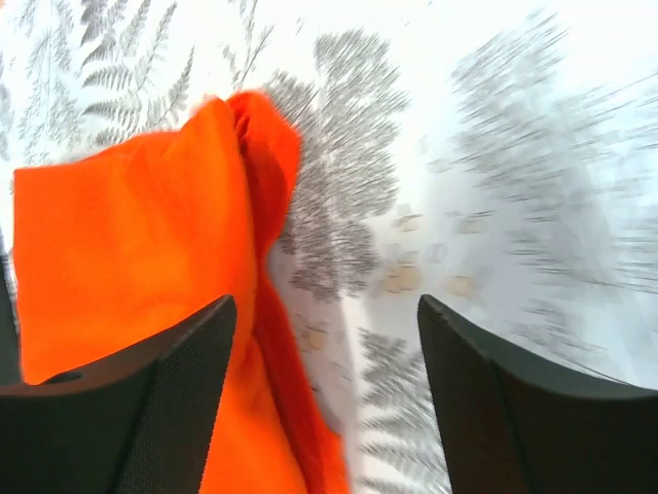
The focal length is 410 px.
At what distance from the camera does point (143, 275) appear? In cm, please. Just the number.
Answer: 22
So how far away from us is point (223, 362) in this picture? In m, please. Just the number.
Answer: 0.13
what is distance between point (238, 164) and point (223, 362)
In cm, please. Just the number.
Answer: 10
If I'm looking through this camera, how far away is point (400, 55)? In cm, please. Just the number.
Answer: 18
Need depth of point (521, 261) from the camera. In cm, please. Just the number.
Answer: 17
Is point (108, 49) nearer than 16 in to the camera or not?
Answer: Yes
